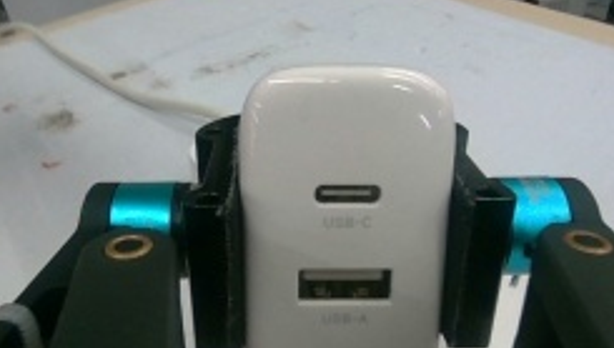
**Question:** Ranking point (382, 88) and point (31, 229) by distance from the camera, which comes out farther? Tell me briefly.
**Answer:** Comparing point (31, 229) and point (382, 88), the more distant object is point (31, 229).

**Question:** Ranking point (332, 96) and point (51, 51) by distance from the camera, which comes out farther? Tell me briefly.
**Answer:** Comparing point (51, 51) and point (332, 96), the more distant object is point (51, 51).

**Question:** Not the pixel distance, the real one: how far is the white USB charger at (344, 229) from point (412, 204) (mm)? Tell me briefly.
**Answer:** The white USB charger at (344, 229) and point (412, 204) are 12 millimetres apart.

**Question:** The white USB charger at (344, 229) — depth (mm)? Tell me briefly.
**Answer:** The z-distance from the camera to the white USB charger at (344, 229) is 92 millimetres.

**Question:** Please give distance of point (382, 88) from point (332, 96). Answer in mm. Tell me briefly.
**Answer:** The distance from point (382, 88) to point (332, 96) is 8 millimetres.

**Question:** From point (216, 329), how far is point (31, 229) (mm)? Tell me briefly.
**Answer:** The direct distance between point (216, 329) and point (31, 229) works out to 228 millimetres.

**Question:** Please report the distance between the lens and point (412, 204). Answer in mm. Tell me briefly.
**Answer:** The distance from the camera to point (412, 204) is 91 millimetres.

